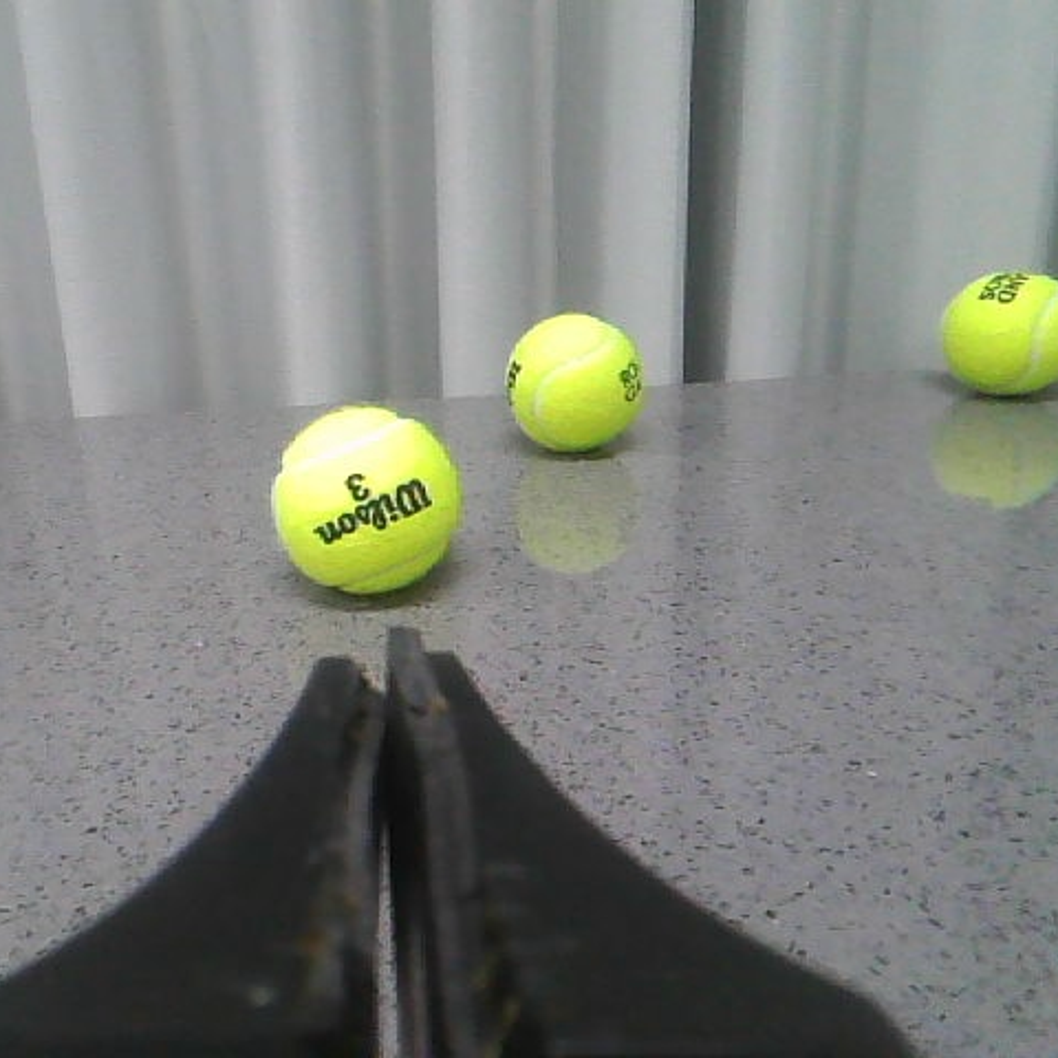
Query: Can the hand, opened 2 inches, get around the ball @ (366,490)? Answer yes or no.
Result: No
